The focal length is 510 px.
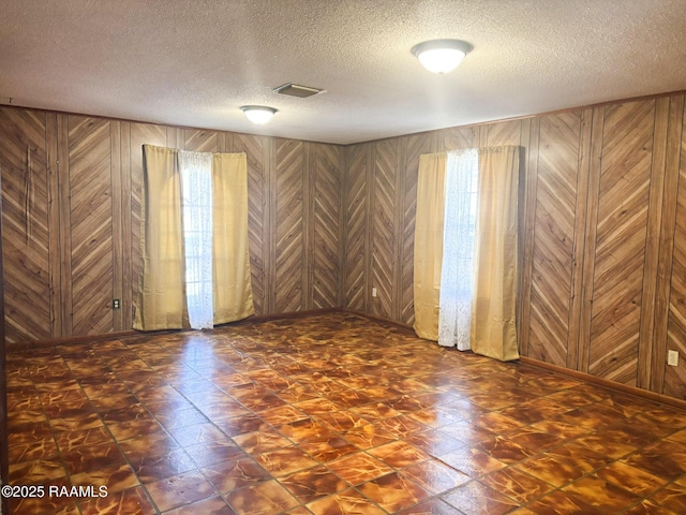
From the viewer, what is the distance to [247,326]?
21.3 feet

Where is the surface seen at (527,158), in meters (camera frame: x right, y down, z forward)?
(1.83, -0.98, 5.01)

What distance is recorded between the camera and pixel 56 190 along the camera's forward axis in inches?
210

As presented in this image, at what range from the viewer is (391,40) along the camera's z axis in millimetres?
2924

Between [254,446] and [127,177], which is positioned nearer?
[254,446]

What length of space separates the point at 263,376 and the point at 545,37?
133 inches

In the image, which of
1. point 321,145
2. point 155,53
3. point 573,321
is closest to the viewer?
point 155,53

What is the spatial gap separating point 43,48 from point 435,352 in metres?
4.34

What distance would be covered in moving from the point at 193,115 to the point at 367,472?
13.2 feet

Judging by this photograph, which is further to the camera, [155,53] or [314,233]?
[314,233]

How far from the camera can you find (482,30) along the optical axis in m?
2.76

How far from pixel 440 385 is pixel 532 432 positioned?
1052 mm

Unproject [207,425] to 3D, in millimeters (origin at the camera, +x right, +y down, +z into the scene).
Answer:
(-924, 1143, 3447)

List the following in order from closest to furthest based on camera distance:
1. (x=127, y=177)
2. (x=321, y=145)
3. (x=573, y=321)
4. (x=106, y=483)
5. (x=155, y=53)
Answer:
(x=106, y=483) < (x=155, y=53) < (x=573, y=321) < (x=127, y=177) < (x=321, y=145)

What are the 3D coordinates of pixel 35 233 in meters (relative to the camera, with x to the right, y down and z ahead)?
(-3.18, -0.25, 5.25)

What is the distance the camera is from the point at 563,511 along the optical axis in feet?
8.20

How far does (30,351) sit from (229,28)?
4135 millimetres

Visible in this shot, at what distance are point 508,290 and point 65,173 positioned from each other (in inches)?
189

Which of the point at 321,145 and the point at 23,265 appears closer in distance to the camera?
the point at 23,265

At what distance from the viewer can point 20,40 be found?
9.86 feet

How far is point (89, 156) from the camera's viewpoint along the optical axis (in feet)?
18.0

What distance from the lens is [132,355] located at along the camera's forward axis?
5.06 meters

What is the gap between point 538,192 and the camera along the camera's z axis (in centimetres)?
493
